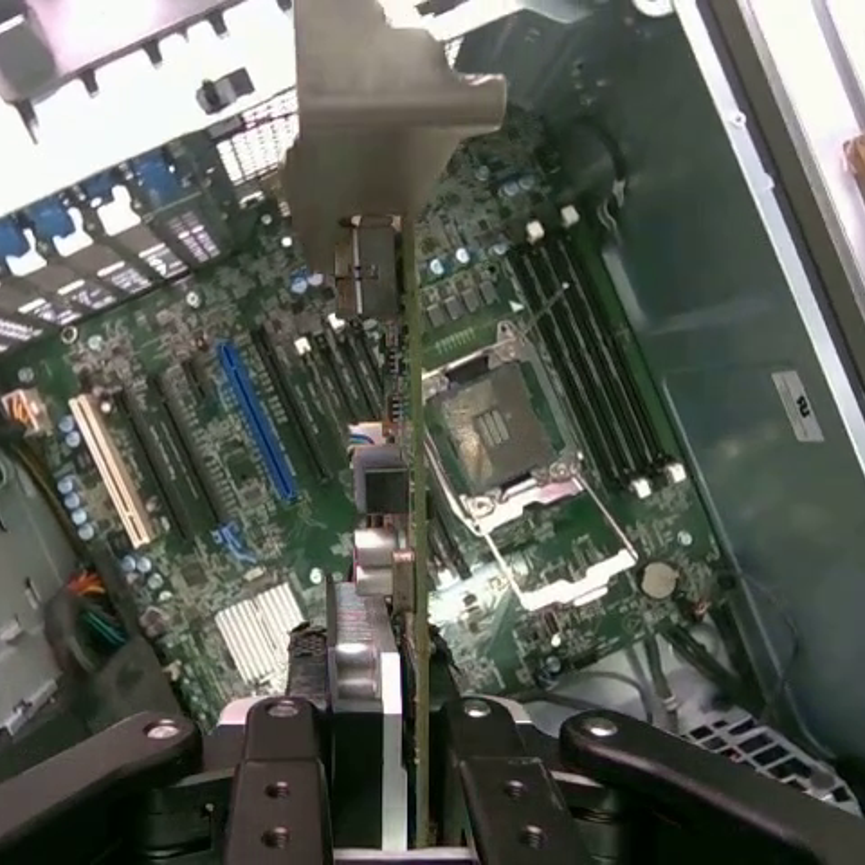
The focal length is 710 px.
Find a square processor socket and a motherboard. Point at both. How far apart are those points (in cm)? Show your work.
Square processor socket: pixel (501, 442), depth ~ 38.7 cm
Motherboard: pixel (209, 406), depth ~ 38.7 cm
Difference in the image plane ~ 16.0 cm
Depth difference = 38.7 - 38.7 = 0.0 cm
Distance = sqrt(difference in the image plane**2 + depth difference**2) = sqrt(16.0**2 + 0.0**2) = 16.0 cm
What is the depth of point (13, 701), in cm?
28.1
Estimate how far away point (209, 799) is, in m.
0.095
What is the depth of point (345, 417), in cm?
38.6
